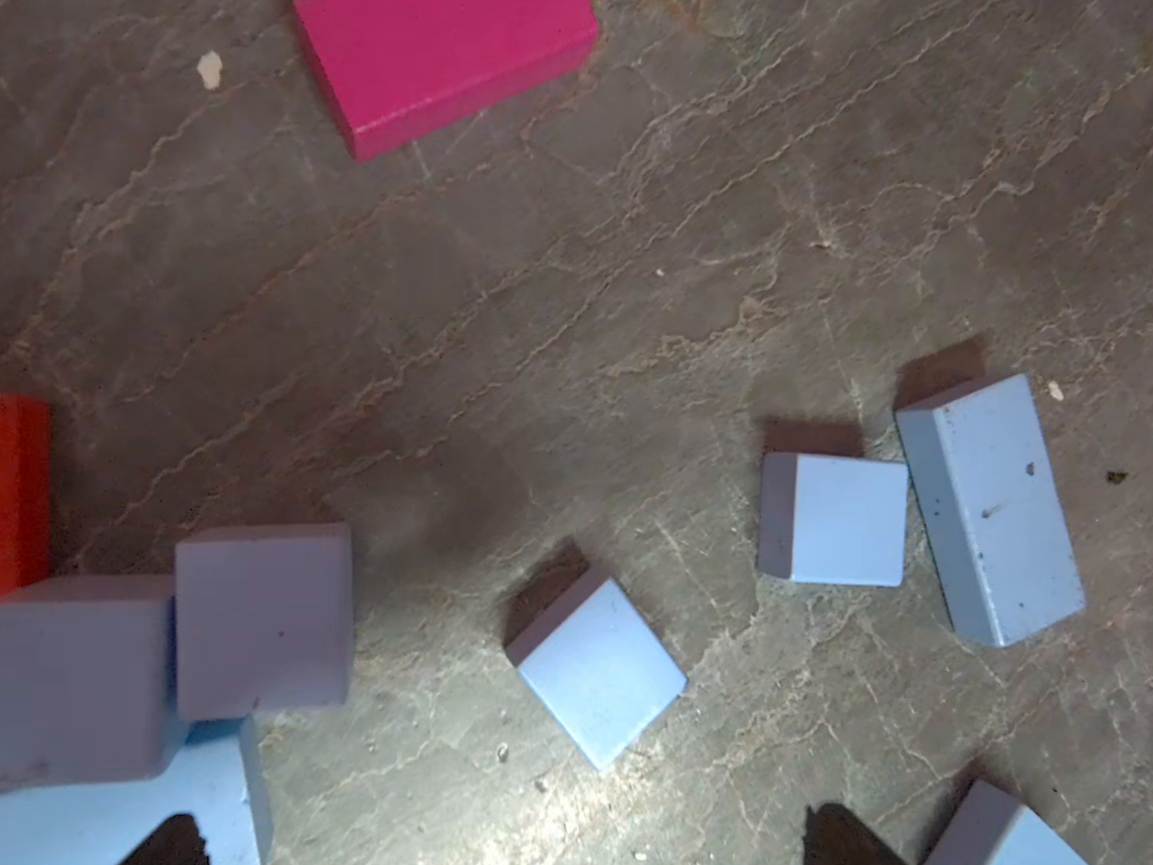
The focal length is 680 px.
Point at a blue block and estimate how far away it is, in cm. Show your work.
Pixel: (972, 431)
Opposite edges: (958, 387), (1024, 636)
Span in pixels = √((1024 - 958)² + (636 - 387)²) = 258 px
Real span ≈ 6.2 cm
Distance from the camera = focal length × real span / span in pixels = 680 × 6.2 / 258 = 16.3 cm
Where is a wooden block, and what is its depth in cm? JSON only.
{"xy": [74, 687], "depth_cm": 11.8}
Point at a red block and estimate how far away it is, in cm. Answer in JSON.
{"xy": [456, 25], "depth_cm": 14.5}
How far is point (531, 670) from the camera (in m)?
0.148
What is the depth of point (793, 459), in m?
0.162
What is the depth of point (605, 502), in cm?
16.6
